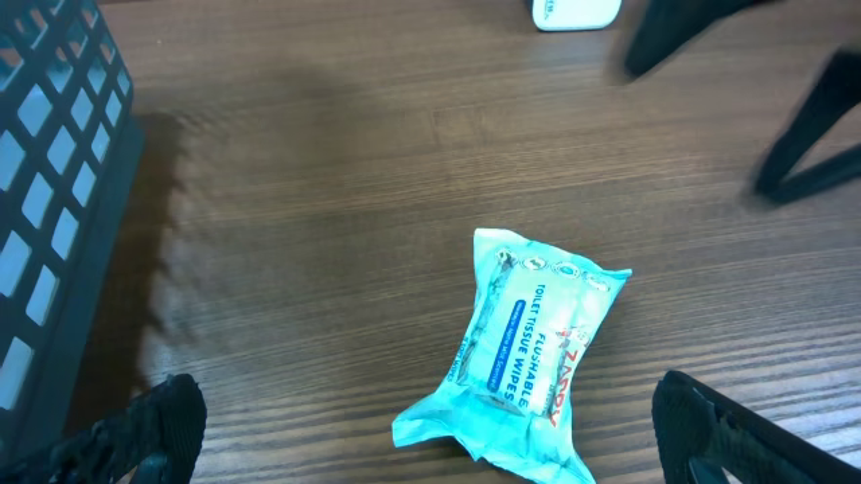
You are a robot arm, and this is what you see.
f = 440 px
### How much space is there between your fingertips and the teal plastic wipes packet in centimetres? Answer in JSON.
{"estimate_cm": 8.6}

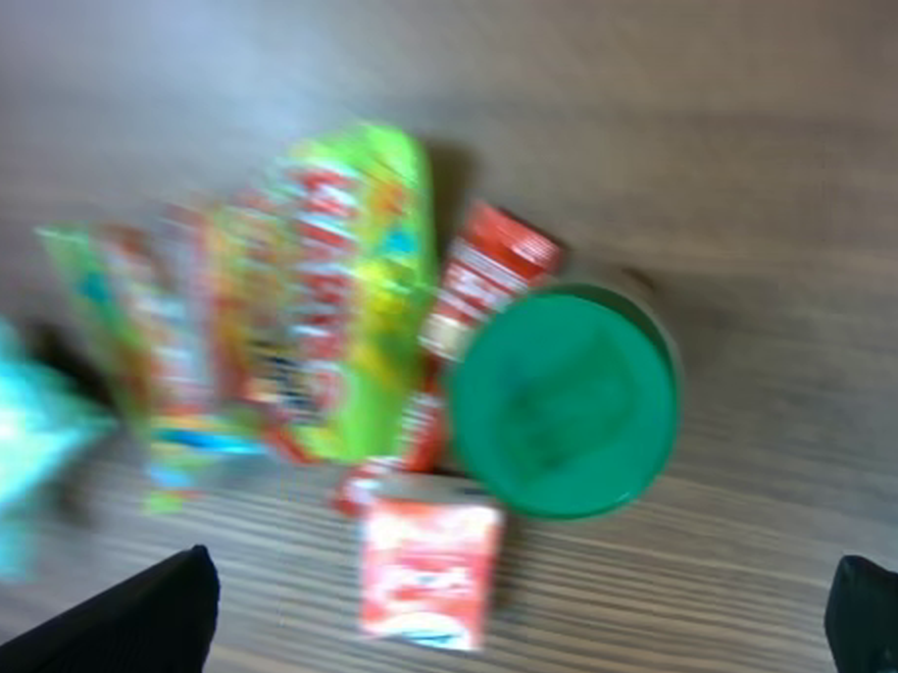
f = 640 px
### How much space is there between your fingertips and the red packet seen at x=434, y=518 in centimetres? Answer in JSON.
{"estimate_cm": 16.2}

